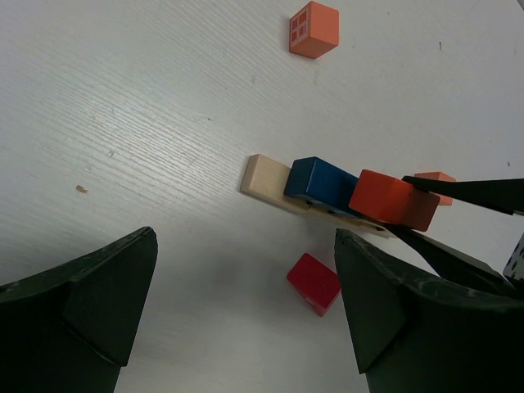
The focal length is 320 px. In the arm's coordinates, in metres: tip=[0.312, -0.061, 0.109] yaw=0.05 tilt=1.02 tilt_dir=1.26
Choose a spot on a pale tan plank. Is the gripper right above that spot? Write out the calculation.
Pale tan plank: pixel (266, 173)
Spot straight below the gripper: (181, 227)
Offset right in the picture ≈ 0.061 m
Offset up in the picture ≈ 0.041 m
Picture right, in the arm's axes = (cos(yaw), sin(yaw)) = (cos(0.05), sin(0.05)) = (0.999, 0.050)
Picture up, in the arm's axes = (-sin(yaw), cos(yaw)) = (-0.050, 0.999)
Move = offset right × picture right + offset up × picture up = 0.061 × (0.999, 0.050) + 0.041 × (-0.050, 0.999) = (0.059, 0.044) m
New position = tip + move = (0.312, -0.061) + (0.059, 0.044) = (0.371, -0.017) m
Length of the move = √(0.059² + 0.044²) = 0.074 m
Lined up (within 0.02 m)? 0.074 ≥ 0.02, so no
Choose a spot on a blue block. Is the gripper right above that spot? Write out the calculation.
Blue block: pixel (321, 184)
Spot straight below the gripper: (181, 227)
Offset right in the picture ≈ 0.090 m
Offset up in the picture ≈ 0.032 m
Picture right, in the arm's axes = (cos(yaw), sin(yaw)) = (cos(0.05), sin(0.05)) = (0.999, 0.050)
Picture up, in the arm's axes = (-sin(yaw), cos(yaw)) = (-0.050, 0.999)
Move = offset right × picture right + offset up × picture up = 0.090 × (0.999, 0.050) + 0.032 × (-0.050, 0.999) = (0.088, 0.036) m
New position = tip + move = (0.312, -0.061) + (0.088, 0.036) = (0.400, -0.025) m
Length of the move = √(0.088² + 0.036²) = 0.095 m
Lined up (within 0.02 m)? 0.095 ≥ 0.02, so no
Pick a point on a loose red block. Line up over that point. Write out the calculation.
Loose red block: pixel (313, 282)
Spot straight below the gripper: (181, 227)
Offset right in the picture ≈ 0.109 m
Offset up in the picture ≈ -0.048 m
Picture right, in the arm's axes = (cos(yaw), sin(yaw)) = (cos(0.05), sin(0.05)) = (0.999, 0.050)
Picture up, in the arm's axes = (-sin(yaw), cos(yaw)) = (-0.050, 0.999)
Move = offset right × picture right + offset up × picture up = 0.109 × (0.999, 0.050) + (-0.048) × (-0.050, 0.999) = (0.111, -0.043) m
New position = tip + move = (0.312, -0.061) + (0.111, -0.043) = (0.423, -0.104) m
Length of the move = √(0.111² + (-0.043)²) = 0.119 m
Lined up before the move (within 0.02 m)? 0.119 ≥ 0.02, so no
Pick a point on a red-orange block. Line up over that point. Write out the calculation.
Red-orange block: pixel (393, 201)
Spot straight below the gripper: (181, 227)
Offset right in the picture ≈ 0.114 m
Offset up in the picture ≈ 0.018 m
Picture right, in the arm's axes = (cos(yaw), sin(yaw)) = (cos(0.05), sin(0.05)) = (0.999, 0.050)
Picture up, in the arm's axes = (-sin(yaw), cos(yaw)) = (-0.050, 0.999)
Move = offset right × picture right + offset up × picture up = 0.114 × (0.999, 0.050) + 0.018 × (-0.050, 0.999) = (0.113, 0.024) m
New position = tip + move = (0.312, -0.061) + (0.113, 0.024) = (0.425, -0.037) m
Length of the move = √(0.113² + 0.024²) = 0.116 m
Lined up before the move (within 0.02 m)? 0.116 ≥ 0.02, so no
